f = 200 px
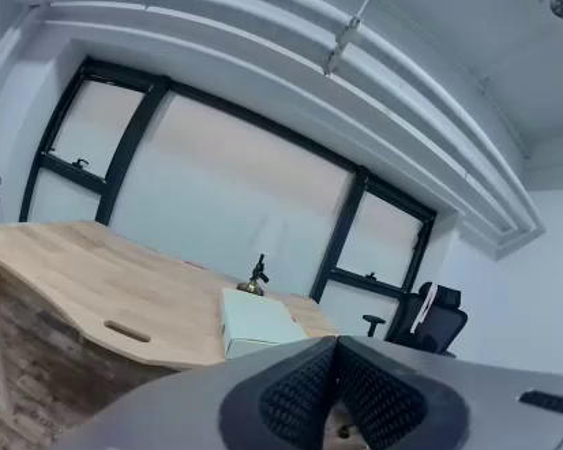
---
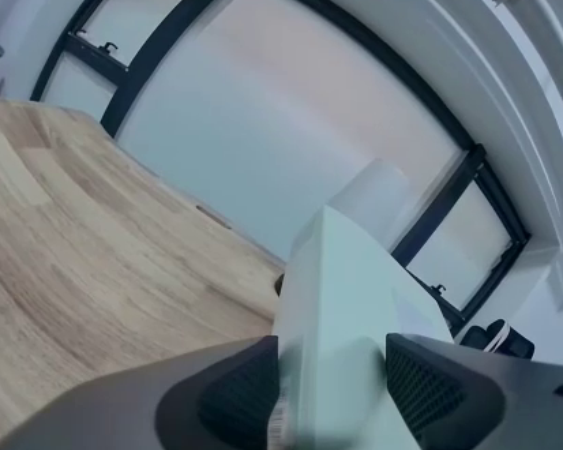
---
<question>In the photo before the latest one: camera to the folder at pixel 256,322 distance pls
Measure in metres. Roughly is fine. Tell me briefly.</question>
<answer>Around 0.6 m.</answer>
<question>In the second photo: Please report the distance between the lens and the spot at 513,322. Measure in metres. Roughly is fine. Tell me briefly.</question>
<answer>Approximately 0.7 m.</answer>
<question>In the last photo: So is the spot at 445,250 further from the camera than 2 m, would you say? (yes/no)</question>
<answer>No</answer>
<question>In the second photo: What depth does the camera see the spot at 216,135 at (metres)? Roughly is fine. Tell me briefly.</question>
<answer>Roughly 0.9 m.</answer>
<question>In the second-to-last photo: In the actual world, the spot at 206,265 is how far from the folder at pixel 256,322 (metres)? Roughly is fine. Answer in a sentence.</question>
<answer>The distance is about 1.0 m.</answer>
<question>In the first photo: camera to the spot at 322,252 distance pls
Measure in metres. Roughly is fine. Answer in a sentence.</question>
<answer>It's about 1.5 m away.</answer>
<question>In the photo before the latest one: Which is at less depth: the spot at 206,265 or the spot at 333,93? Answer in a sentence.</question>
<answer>The spot at 333,93 is closer to the camera.</answer>
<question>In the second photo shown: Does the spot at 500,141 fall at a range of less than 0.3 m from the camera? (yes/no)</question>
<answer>No</answer>
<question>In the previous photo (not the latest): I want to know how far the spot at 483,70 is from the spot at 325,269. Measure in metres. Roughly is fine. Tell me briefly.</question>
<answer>About 2.4 m, straight-line.</answer>
